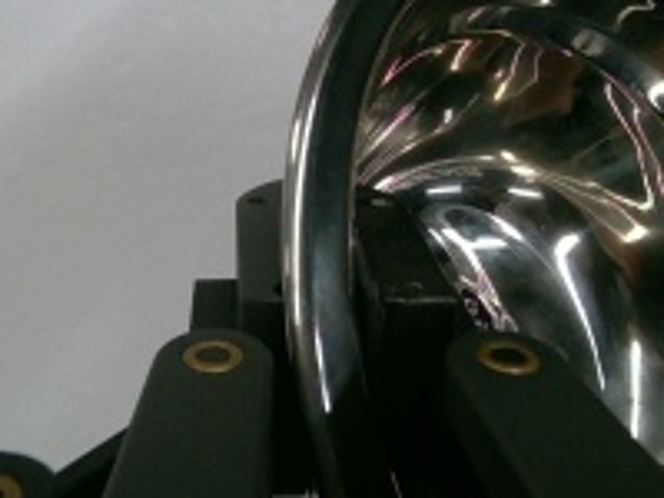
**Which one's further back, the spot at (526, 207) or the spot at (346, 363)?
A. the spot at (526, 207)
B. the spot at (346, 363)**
A

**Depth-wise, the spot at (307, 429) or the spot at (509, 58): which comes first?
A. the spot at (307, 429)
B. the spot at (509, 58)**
A

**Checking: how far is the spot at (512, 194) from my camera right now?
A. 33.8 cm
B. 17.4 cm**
B

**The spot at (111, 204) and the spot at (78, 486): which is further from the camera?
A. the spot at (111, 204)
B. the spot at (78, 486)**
A

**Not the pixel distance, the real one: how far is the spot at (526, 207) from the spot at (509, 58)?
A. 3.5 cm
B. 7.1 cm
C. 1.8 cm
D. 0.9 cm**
A

